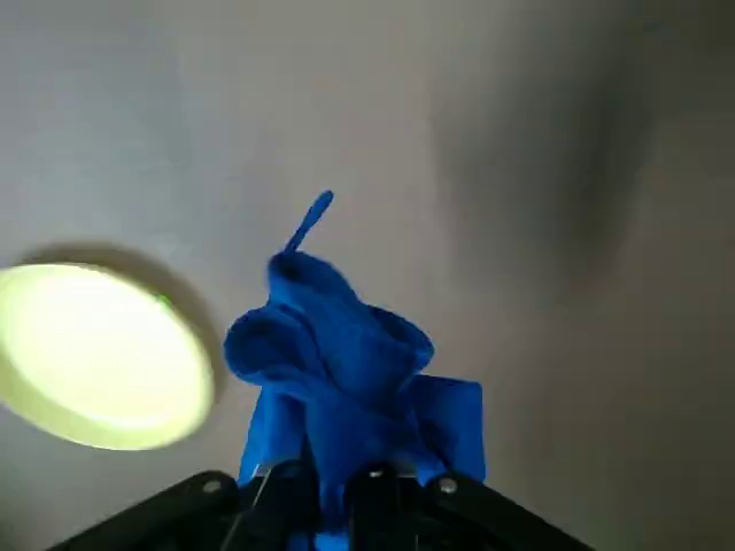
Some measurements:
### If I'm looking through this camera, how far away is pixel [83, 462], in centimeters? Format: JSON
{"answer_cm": 42.4}

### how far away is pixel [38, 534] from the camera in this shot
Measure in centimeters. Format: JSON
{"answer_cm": 48.1}

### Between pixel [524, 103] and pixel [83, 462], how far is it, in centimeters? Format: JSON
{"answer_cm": 49.0}

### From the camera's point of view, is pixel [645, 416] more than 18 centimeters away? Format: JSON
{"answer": true}

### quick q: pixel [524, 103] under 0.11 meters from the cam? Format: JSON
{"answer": false}

